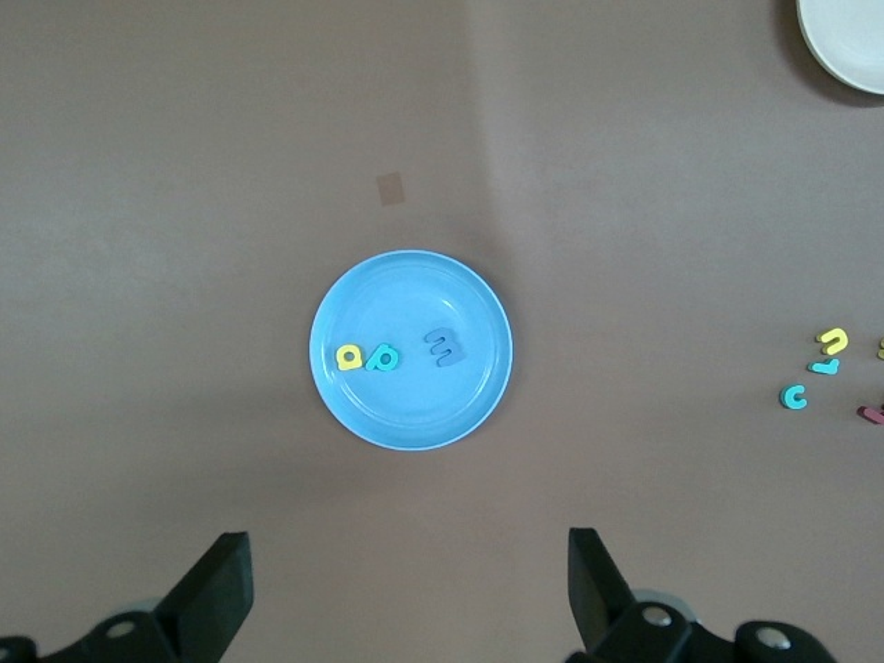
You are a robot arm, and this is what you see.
How far does the arm still need to advance before the fingertips are even with the blue plate located at <421, 379>? In m, please. Leave out the unit.
0.381
